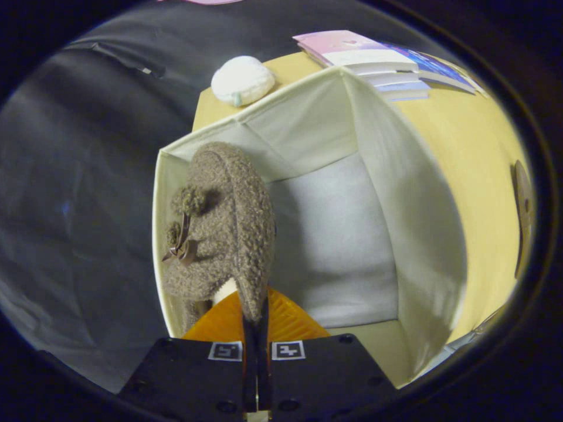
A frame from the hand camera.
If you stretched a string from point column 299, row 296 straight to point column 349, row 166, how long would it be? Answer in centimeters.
Close to 21.2 cm.
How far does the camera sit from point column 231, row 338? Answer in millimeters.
Around 70 mm.
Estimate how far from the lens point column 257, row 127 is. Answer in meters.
The camera is 0.154 m from point column 257, row 127.
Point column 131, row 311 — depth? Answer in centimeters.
Close to 30.4 cm.
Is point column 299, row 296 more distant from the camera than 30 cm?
no
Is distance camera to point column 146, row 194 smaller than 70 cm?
yes
